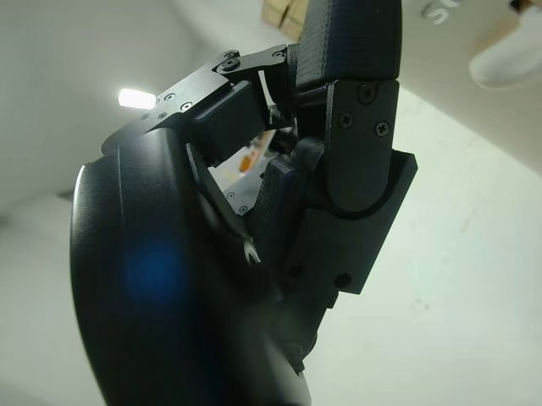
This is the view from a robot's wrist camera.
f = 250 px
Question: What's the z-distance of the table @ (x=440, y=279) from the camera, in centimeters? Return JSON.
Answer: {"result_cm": 21.0}

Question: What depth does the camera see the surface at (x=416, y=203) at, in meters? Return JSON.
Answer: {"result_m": 0.276}

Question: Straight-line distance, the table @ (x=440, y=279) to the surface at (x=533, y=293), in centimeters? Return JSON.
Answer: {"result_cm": 6.7}

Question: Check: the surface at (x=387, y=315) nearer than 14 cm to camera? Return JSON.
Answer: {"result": false}

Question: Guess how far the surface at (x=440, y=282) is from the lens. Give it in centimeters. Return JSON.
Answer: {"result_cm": 20.8}

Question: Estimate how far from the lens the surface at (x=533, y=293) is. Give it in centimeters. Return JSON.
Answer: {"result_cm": 14.5}

